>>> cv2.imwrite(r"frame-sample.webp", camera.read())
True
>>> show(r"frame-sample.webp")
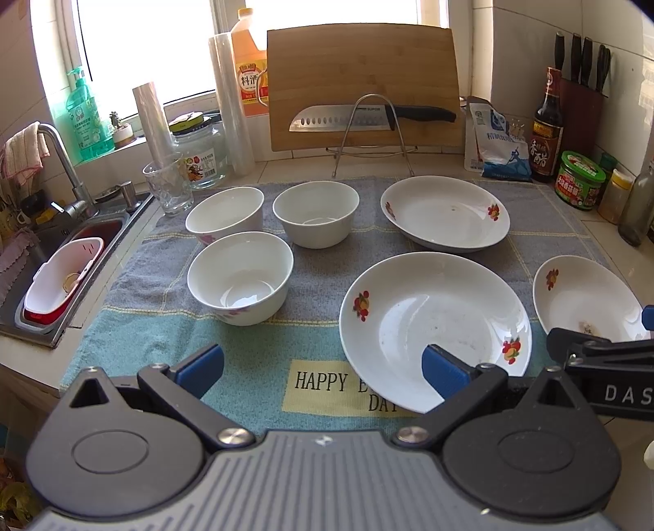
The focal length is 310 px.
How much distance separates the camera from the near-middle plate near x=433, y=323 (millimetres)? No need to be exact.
Measured from the camera, the near-middle plate near x=433, y=323 is 284 mm away.
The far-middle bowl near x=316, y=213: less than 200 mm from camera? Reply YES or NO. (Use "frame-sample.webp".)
NO
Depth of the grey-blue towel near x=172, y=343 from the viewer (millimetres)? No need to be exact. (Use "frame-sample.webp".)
The grey-blue towel near x=172, y=343 has a depth from the camera of 296 mm.
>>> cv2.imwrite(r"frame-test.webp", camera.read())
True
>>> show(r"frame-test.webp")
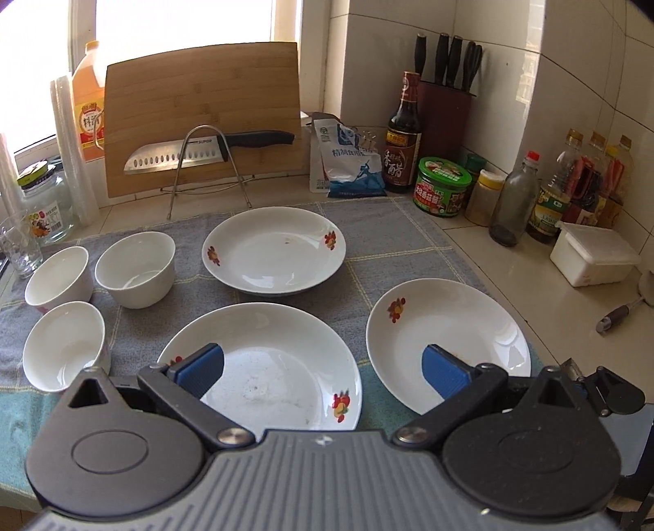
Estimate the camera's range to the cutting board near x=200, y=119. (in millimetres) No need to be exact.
The cutting board near x=200, y=119 appears at a camera distance of 432 mm.
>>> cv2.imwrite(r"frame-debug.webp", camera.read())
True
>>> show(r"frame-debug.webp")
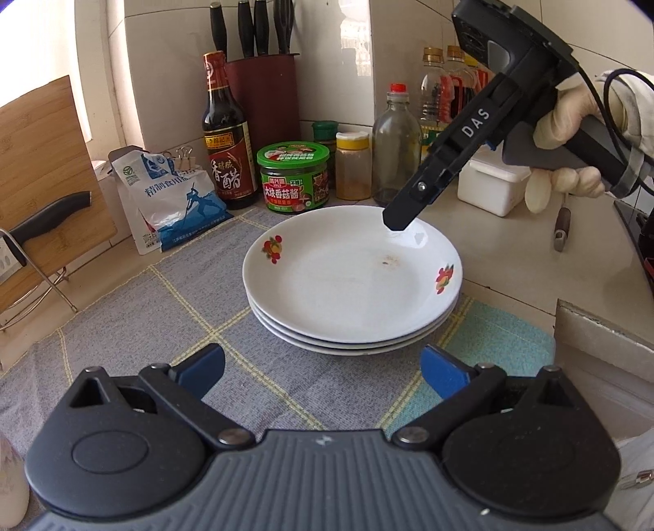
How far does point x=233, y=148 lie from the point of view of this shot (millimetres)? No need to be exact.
Point x=233, y=148 is at a depth of 391 mm.
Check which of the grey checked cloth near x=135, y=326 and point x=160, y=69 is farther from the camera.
Of the grey checked cloth near x=135, y=326 and point x=160, y=69, the more remote from the camera is point x=160, y=69.
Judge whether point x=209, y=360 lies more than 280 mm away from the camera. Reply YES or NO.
NO
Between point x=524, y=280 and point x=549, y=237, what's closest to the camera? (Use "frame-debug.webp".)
Checking point x=524, y=280 against point x=549, y=237, the one with less depth is point x=524, y=280.
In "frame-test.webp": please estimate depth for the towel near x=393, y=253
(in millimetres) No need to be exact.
Along the camera's viewing axis, the towel near x=393, y=253 is 427 mm out.
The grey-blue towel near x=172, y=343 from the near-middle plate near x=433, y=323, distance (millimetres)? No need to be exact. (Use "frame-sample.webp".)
The estimated distance from the near-middle plate near x=433, y=323 to the grey-blue towel near x=172, y=343 is 272 mm.
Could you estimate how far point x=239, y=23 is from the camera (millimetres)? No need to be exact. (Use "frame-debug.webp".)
Point x=239, y=23 appears at a camera distance of 369 mm.
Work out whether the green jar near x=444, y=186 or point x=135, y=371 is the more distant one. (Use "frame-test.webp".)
Between the green jar near x=444, y=186 and point x=135, y=371, the object deeper in the scene is the green jar near x=444, y=186.
